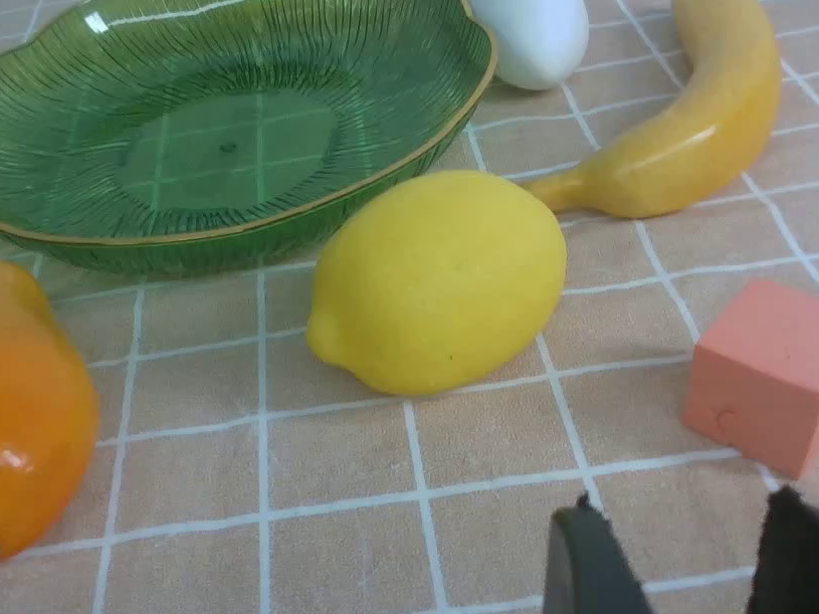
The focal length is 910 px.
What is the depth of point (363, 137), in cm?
42.2
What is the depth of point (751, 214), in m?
0.335
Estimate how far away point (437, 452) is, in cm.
28.2
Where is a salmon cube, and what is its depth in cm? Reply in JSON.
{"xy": [780, 372], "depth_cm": 24.3}
